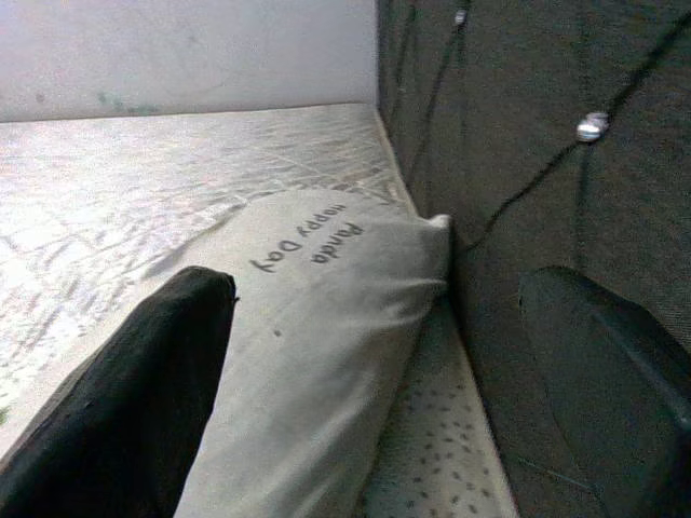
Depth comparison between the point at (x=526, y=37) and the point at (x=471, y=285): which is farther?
point at (x=471, y=285)
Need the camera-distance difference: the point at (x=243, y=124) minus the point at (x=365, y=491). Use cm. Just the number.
81.1
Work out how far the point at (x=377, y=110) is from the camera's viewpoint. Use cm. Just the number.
127.1
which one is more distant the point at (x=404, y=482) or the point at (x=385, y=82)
point at (x=385, y=82)
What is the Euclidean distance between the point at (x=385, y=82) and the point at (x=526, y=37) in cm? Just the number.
77.9
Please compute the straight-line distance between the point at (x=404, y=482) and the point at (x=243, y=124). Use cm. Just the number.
105.4
